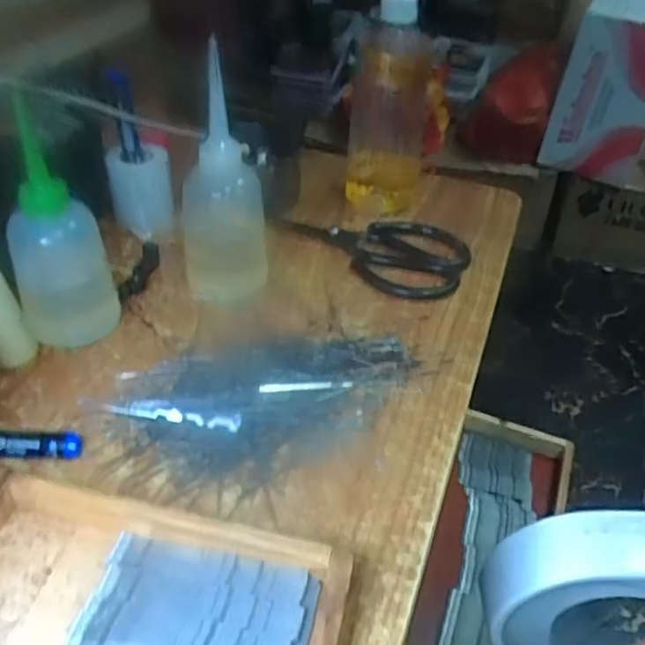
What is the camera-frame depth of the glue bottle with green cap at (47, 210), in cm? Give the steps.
Opposite edges: (13, 93), (84, 346)
True span across the view ≈ 17.3 cm
Span in pixels = √((84 - 13)² + (346 - 93)²) = 263 px
Focal length ≈ 670 px
Distance = focal length × true span / span in pixels = 670 × 17.3 / 263 = 44.1 cm
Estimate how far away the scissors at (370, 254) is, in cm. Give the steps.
Opposite edges: (274, 219), (470, 261)
True span across the view ≈ 17.5 cm
Span in pixels = √((470 - 274)² + (261 - 219)²) = 200 px
Distance = focal length × true span / span in pixels = 670 × 17.5 / 200 = 58.6 cm
